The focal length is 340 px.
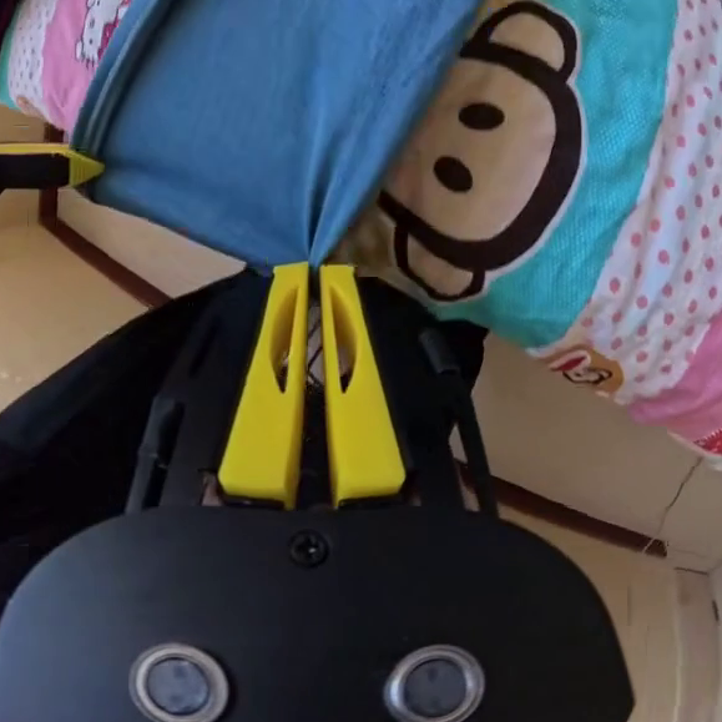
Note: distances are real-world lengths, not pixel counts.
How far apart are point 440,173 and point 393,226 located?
0.139 ft

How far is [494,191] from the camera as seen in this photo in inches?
6.74

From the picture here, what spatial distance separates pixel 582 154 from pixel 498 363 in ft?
2.494

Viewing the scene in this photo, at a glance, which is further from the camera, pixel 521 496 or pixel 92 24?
pixel 521 496

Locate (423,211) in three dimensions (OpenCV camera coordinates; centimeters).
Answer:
(3.8, -8.5, 18.7)

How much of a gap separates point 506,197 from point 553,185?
2.8 centimetres

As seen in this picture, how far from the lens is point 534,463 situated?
100.0 centimetres

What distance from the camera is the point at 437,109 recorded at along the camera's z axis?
154 mm

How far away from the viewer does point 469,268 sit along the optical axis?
0.197 metres

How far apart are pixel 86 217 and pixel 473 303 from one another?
1562mm

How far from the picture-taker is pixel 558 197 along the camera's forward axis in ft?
0.538

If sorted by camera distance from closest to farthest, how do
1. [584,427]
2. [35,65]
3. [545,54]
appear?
[545,54]
[35,65]
[584,427]

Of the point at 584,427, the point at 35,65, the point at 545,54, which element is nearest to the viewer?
the point at 545,54

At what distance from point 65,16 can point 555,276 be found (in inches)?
20.30

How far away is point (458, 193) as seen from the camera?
0.177m

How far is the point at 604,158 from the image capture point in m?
0.148

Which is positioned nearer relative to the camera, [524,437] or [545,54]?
[545,54]

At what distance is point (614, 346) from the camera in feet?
0.649

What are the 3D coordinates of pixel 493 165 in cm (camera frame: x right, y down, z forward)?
(7.8, -10.3, 16.4)

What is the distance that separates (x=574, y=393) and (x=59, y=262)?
1.819 m

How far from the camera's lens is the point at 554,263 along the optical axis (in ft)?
0.591

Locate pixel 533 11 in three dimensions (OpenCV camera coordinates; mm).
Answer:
(109, -182, 114)

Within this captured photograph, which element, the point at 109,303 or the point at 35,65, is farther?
the point at 109,303
